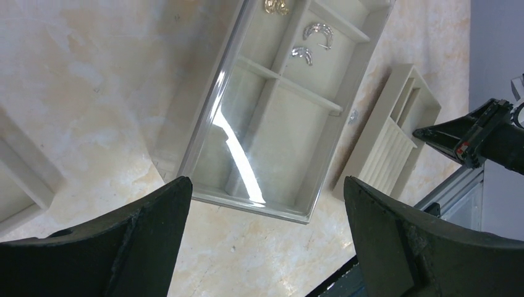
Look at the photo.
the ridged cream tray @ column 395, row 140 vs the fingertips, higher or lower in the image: higher
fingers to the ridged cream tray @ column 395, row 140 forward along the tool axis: 21.8 cm
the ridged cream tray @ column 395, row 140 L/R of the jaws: right
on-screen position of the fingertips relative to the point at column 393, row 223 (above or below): above
